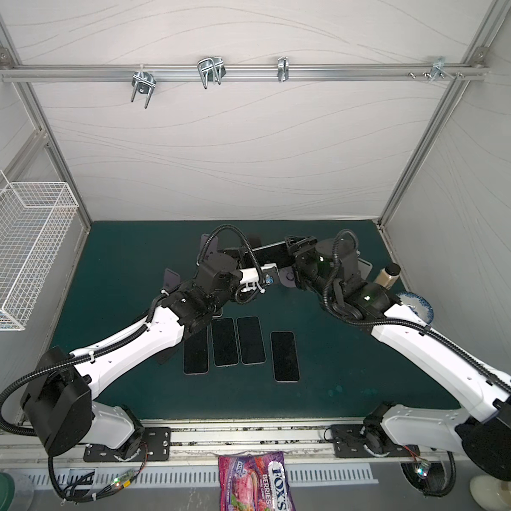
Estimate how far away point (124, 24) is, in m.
0.759
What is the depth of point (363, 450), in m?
0.741
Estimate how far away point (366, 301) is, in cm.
53.8
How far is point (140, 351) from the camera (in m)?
0.492
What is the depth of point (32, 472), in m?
0.720
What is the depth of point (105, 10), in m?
0.743
